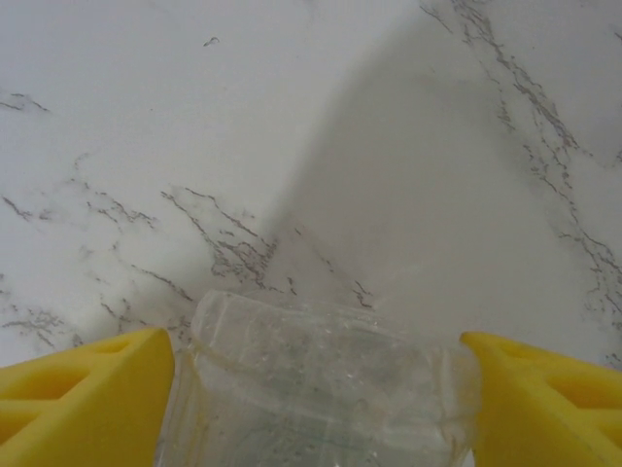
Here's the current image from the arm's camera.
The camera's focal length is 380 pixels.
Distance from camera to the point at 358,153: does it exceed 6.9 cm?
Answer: Yes
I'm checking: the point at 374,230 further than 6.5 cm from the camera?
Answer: Yes
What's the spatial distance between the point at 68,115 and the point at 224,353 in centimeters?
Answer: 8.3 cm
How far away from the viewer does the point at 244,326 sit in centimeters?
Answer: 10.7 cm
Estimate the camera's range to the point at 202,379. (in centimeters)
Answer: 10.2 cm
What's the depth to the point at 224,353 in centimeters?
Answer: 10.3 cm
